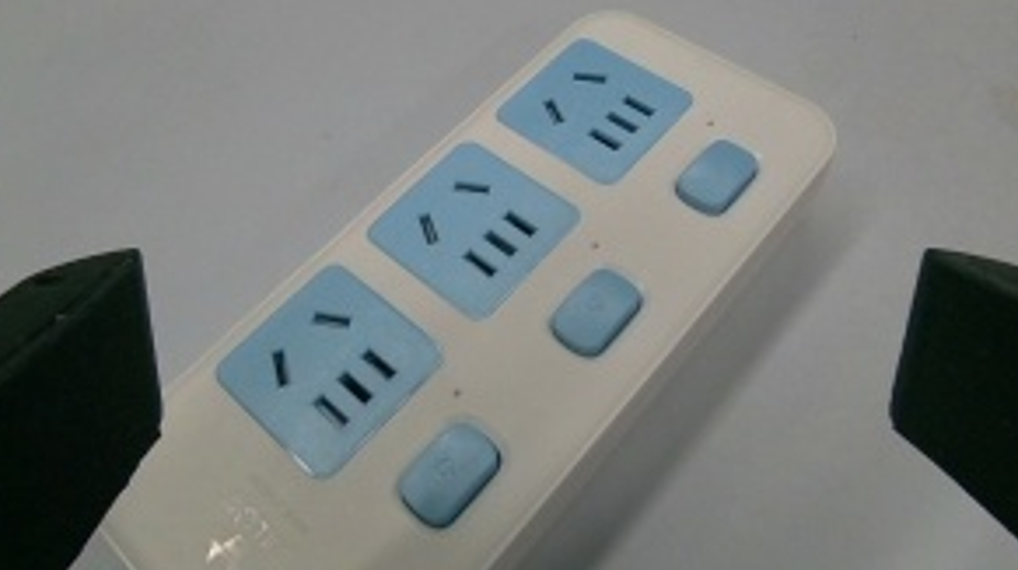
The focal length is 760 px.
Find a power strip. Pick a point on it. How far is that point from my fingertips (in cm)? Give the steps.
Where the fingertips would meet: at (533, 316), depth ≈ 11.4 cm
Power strip: at (400, 414), depth ≈ 14.1 cm
Forward = object depth - fingertip depth = 14.1 - 11.4 = 2.7 cm
Right of the fingertips ≈ -2.2 cm
Down from the fingertips ≈ 2.0 cm
Straight-line distance = √(forward² + right² + down²) = √(2.7² + (-2.2)² + 2.0²) = 4.0 cm
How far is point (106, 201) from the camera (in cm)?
21.3
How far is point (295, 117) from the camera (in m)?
0.223
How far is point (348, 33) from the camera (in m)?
0.239
